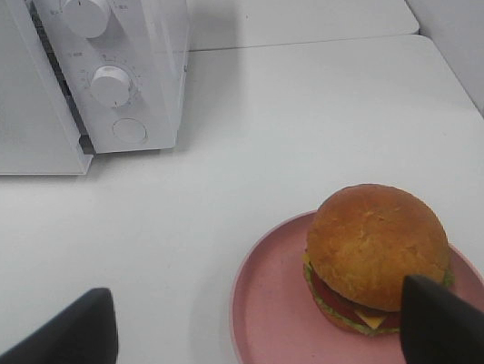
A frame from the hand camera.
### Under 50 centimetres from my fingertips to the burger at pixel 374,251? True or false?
True

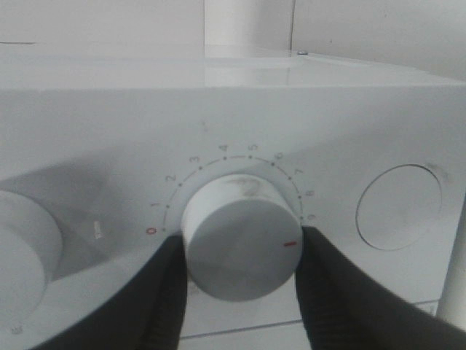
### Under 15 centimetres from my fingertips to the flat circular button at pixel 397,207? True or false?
True

